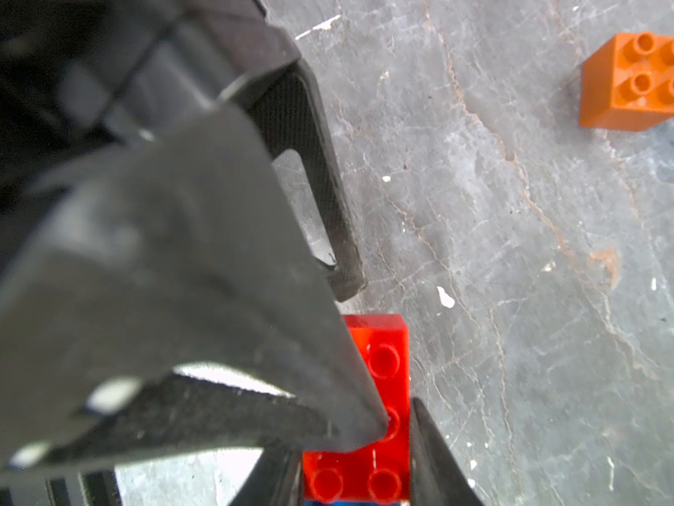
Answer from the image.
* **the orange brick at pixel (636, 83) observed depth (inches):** 4.6
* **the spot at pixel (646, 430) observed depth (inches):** 5.2
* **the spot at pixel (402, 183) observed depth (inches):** 5.6
